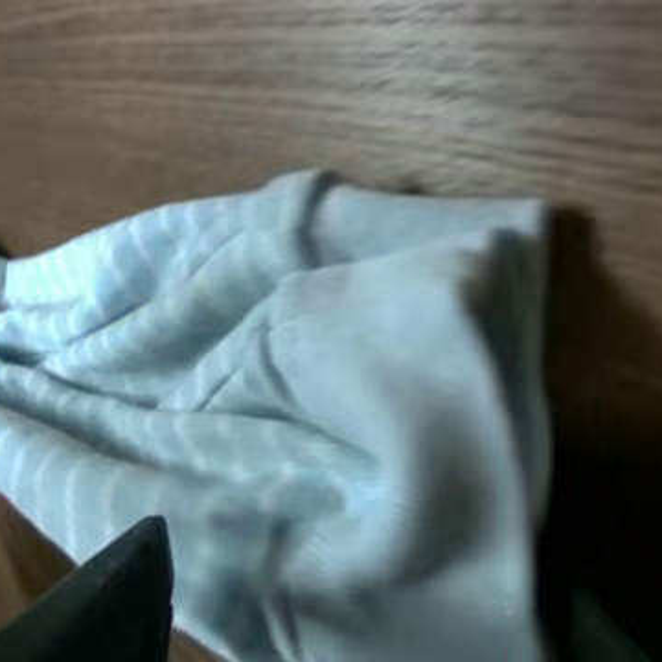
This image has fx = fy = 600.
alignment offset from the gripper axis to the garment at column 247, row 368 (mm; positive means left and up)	+19, +20
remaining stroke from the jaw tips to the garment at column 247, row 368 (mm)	22
